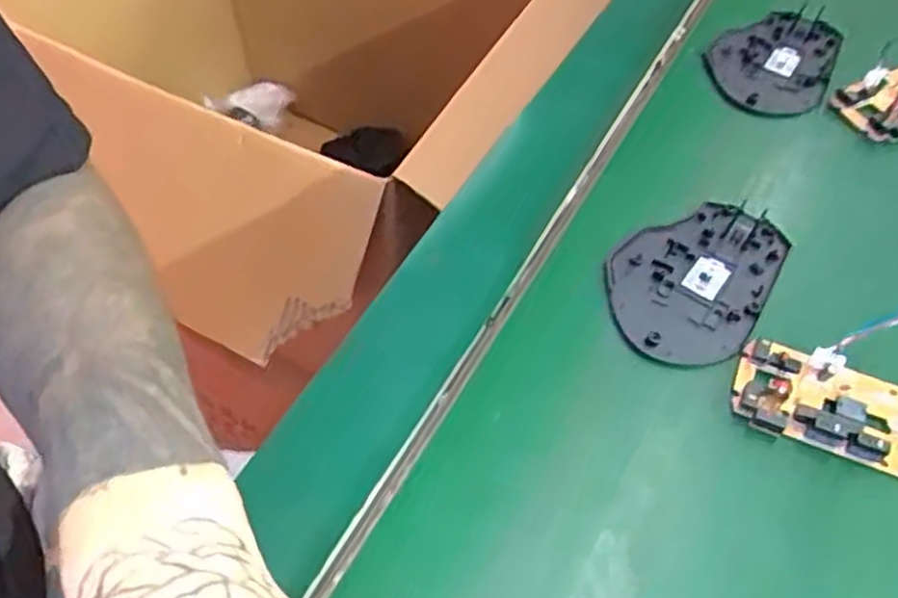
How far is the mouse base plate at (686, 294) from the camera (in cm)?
37.4
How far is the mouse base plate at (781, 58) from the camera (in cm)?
47.6
